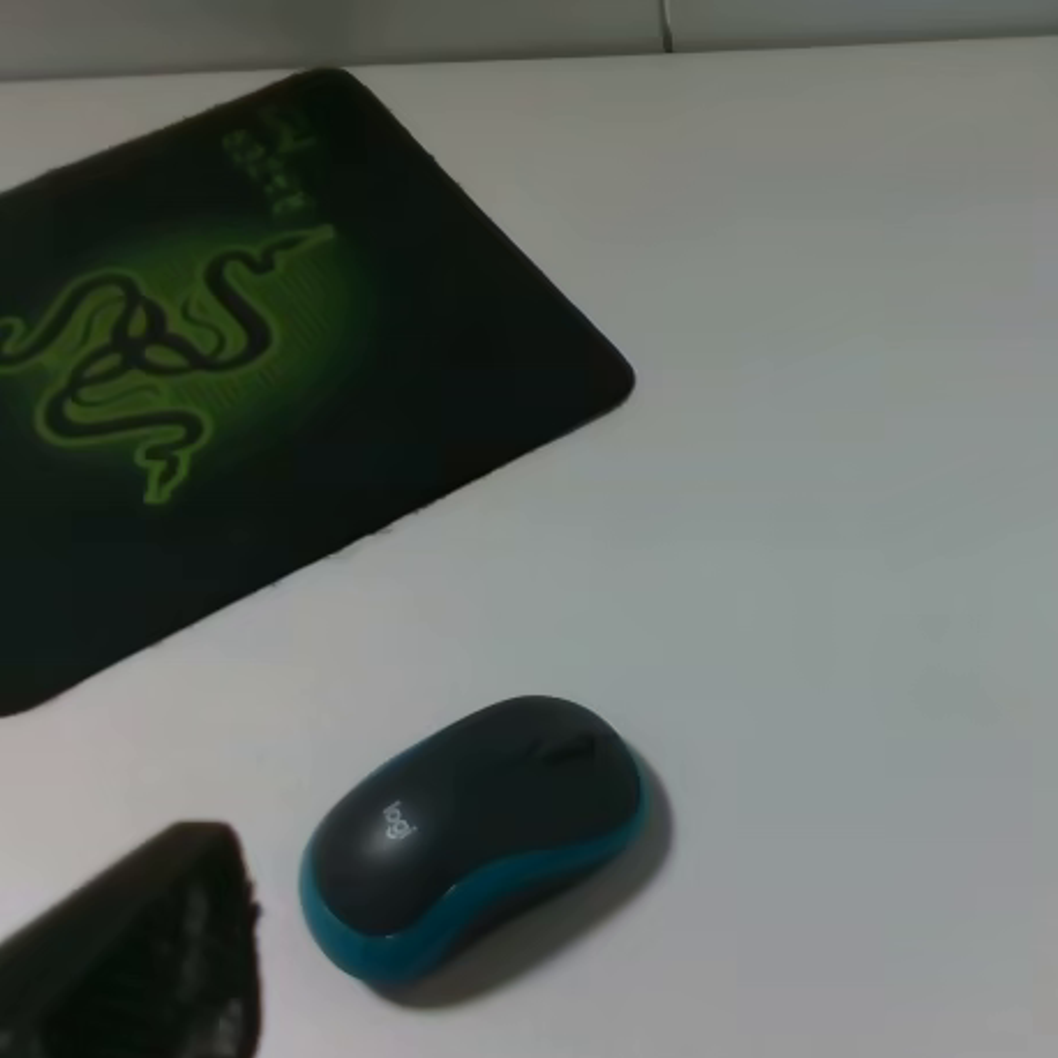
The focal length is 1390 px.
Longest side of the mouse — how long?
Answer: 9.8 centimetres
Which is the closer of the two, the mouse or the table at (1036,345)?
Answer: the mouse
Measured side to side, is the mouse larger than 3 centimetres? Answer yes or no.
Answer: yes
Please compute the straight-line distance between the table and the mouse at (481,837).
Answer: 27.8 centimetres
